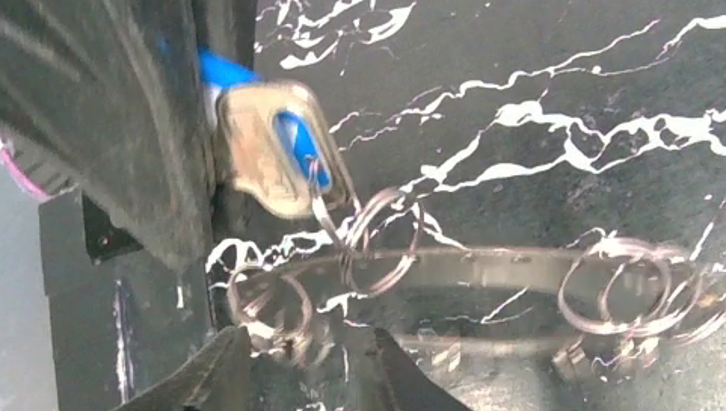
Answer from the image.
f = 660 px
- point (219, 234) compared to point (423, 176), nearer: Point (219, 234).
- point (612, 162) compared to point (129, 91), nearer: Point (129, 91).
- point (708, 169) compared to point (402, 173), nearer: Point (708, 169).
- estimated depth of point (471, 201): 31.2 centimeters.
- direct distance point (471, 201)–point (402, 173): 3.9 centimeters.
